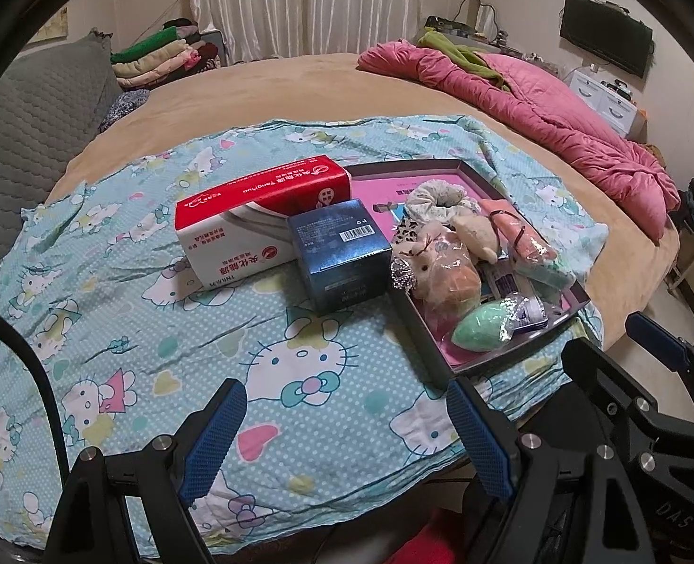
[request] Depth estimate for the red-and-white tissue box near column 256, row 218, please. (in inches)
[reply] 10.1 in.
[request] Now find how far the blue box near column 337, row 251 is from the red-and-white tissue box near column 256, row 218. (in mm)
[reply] 85 mm.
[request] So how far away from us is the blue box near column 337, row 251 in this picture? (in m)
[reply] 0.237 m.
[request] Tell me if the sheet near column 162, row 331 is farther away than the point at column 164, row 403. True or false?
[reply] True.
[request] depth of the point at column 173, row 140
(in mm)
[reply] 536 mm.
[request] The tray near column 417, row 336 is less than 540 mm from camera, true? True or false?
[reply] True.
